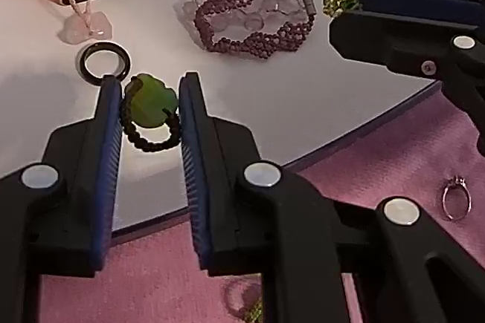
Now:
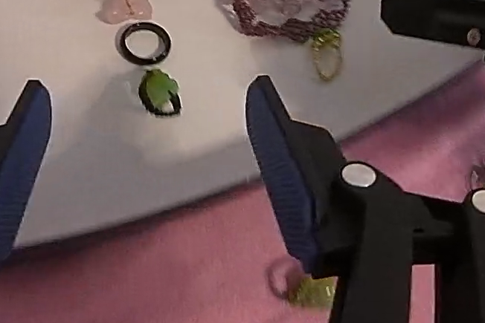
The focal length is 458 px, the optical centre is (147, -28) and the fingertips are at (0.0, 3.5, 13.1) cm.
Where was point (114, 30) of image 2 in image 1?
[75, 50]
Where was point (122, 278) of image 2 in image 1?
[80, 293]
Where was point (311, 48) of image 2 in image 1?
[275, 63]
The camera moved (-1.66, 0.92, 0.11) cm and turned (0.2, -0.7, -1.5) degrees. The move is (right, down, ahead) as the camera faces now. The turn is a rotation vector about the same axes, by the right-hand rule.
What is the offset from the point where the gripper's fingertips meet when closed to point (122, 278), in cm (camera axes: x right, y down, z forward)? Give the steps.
Same point in image 1: (80, 293)
Lens distortion: too large to triangulate
Estimated depth: about 13.0 cm
Right of the camera: about -0.8 cm
Down from the camera: about 10.4 cm
Offset = (right, down, depth) - fingertips = (-0.8, 10.4, 13.0) - (0.0, 3.5, 13.1) = (-0.8, 6.9, -0.1) cm
Between the fingers? no
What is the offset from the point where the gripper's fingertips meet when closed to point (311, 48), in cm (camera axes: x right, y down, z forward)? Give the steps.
Same point in image 1: (275, 63)
Lens distortion: too large to triangulate
Estimated depth: about 20.6 cm
Right of the camera: about 7.8 cm
Down from the camera: about 3.6 cm
Offset = (right, down, depth) - fingertips = (7.8, 3.6, 20.6) - (0.0, 3.5, 13.1) = (7.8, 0.1, 7.5) cm
Between the fingers? no
